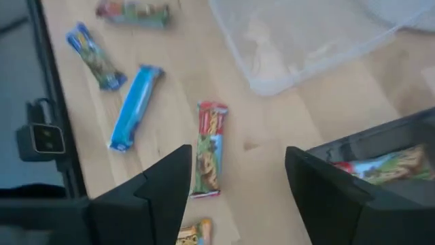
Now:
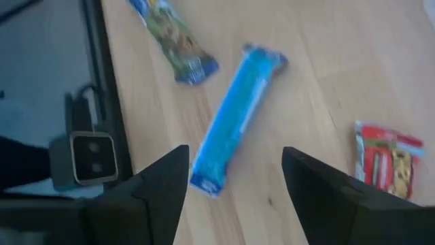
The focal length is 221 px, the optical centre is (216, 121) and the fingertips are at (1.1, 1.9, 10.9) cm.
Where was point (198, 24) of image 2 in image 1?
[114, 54]
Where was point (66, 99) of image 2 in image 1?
[27, 104]
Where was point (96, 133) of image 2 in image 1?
[49, 125]
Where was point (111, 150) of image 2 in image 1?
[59, 136]
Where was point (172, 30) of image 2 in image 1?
[96, 59]
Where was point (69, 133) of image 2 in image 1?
[29, 123]
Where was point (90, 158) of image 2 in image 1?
[44, 139]
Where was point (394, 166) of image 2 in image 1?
[210, 118]
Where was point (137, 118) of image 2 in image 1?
[78, 116]
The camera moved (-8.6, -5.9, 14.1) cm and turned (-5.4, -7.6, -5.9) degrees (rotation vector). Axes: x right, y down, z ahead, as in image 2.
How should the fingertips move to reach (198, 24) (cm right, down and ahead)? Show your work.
In image 1: (114, 54)
Lens distortion: small
With the camera's turn undone = (114, 54) rotated by (5.4, 7.6, 5.9) degrees = (153, 26)
Shift in x = 153 - 198 = -45 px
Pixels from centre = 153 - 216 = -63 px
Depth = (focal length × move right - pixels from centre × move ahead) / shift = (221 × (-8.6) - (-63) × 14.1) / (-45) = (-1900.6 - (-888.3)) / (-45) = -1012.3 / (-45) = 22.5 cm
Right of the camera = (x - centre x) × depth / focal length = (198 - 216) × 22.5 / 221 = -1.8 cm
Down from the camera = (y - centre y) × depth / focal length = (24 - 121) × 22.5 / 221 = -9.9 cm
From the fingertips = (right, down, depth) - fingertips = (-1.8, -9.9, 22.5) - (1.1, 1.9, 10.9) = (-2.9, -11.8, 11.6) cm
Would closing now pinch that exact spot? no
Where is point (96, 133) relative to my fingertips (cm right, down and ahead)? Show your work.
In image 1: (49, 125)
Lens distortion: small
With the camera's turn undone = (49, 125) rotated by (5.4, 7.6, 5.9) degrees = (92, 90)
Shift in y = 90 - 133 = -43 px
Pixels from centre = 90 - 121 = -31 px
Depth = (focal length × move down - pixels from centre × move ahead) / shift = (221 × (-5.9) - (-31) × 14.1) / (-43) = (-1303.9 - (-437.1)) / (-43) = -866.8 / (-43) = 20.2 cm
Right of the camera = (x - centre x) × depth / focal length = (96 - 216) × 20.2 / 221 = -11.0 cm
Down from the camera = (y - centre y) × depth / focal length = (133 - 121) × 20.2 / 221 = 1.1 cm
From the fingertips = (right, down, depth) - fingertips = (-11.0, 1.1, 20.2) - (1.1, 1.9, 10.9) = (-12.1, -0.8, 9.3) cm
Would closing now pinch that exact spot? no
